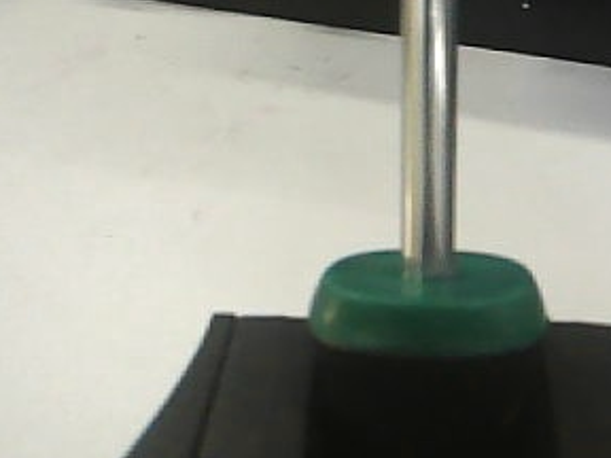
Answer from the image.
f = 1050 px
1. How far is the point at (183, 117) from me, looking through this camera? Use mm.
678 millimetres
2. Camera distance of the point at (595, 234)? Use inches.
22.5 inches
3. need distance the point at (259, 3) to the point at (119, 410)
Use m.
0.310 metres
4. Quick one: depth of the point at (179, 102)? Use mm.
687 millimetres
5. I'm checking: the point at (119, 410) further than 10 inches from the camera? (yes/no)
yes
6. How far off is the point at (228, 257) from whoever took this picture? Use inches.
23.6 inches
